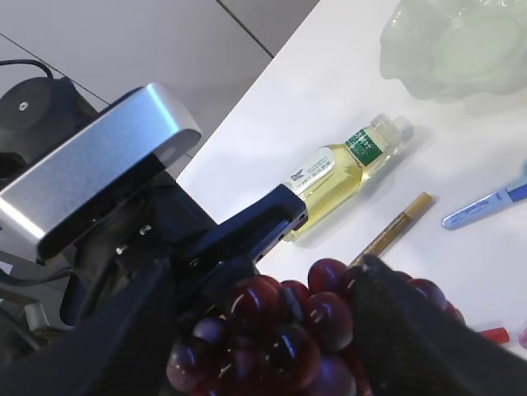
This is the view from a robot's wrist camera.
Is there more horizontal room between the bottle near (x=346, y=169) and the left edge of the photo than between it and the right edge?
[A] yes
[B] no
=> A
In a selfie-style mirrored version of this photo, is the bottle near (x=346, y=169) on the left side?
[A] no
[B] yes
=> B
Imagine arms parked at each side of the frame. Which arm, left or right, would need to stretch less to reach the gold pen near (x=395, y=227)?
[A] right
[B] left
=> A
